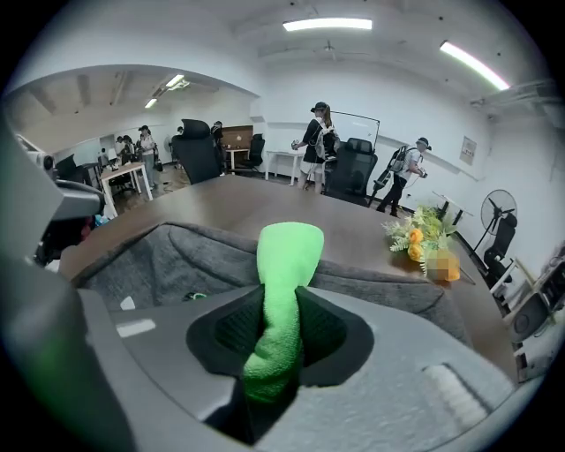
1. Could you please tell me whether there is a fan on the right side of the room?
Yes, there is a fan on the right side.
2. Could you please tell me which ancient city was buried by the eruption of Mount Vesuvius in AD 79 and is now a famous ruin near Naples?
Pompeii
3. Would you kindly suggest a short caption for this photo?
Gripper at work in a busy office
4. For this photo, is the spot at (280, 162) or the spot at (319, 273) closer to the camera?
the spot at (319, 273)
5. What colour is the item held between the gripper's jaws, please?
Bright green
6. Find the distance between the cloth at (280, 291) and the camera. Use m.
~0.095 m
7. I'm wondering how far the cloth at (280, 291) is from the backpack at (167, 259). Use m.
~0.146 m
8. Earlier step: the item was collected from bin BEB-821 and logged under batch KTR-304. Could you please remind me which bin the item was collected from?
BEB-821
